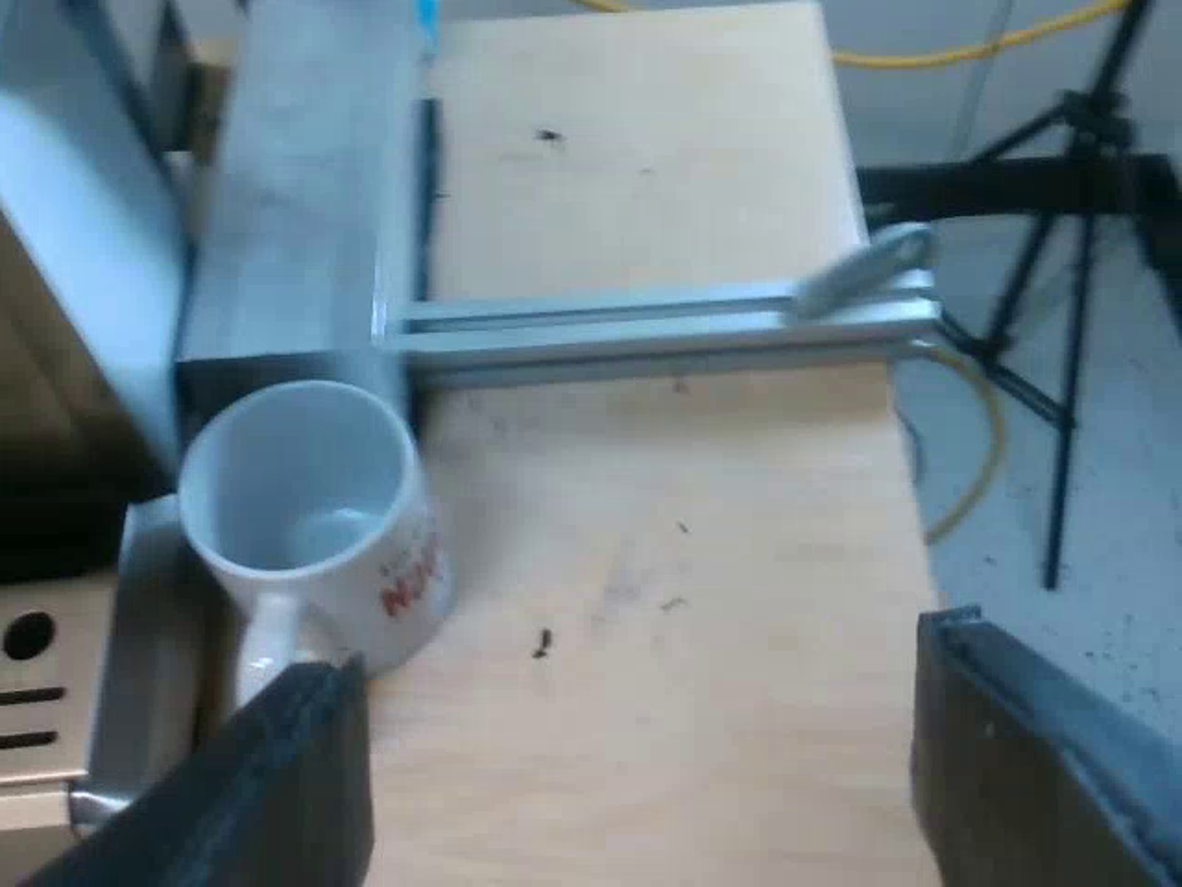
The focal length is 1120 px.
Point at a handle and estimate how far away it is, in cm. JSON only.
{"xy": [289, 632], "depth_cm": 38.0}
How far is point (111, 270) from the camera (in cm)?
40.2
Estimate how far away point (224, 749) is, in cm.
9.1
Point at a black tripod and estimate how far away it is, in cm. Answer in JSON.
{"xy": [1094, 180], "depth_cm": 110.8}
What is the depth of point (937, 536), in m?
1.306
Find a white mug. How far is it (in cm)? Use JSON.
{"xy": [305, 499], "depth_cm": 44.9}
